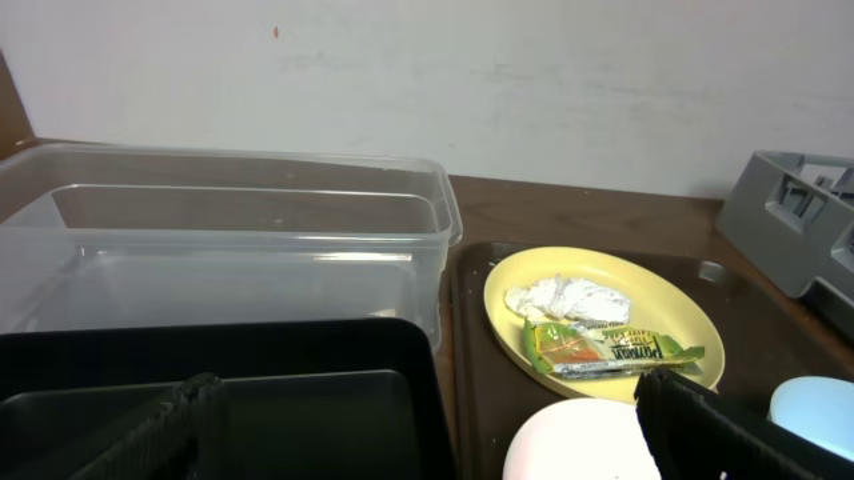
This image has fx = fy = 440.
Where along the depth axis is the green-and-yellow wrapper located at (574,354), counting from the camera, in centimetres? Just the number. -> 31
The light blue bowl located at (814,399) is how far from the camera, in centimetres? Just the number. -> 27
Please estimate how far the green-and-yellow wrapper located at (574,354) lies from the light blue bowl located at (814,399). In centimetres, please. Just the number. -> 15
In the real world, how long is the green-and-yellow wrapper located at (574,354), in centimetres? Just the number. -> 13
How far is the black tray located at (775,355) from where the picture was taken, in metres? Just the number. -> 0.35
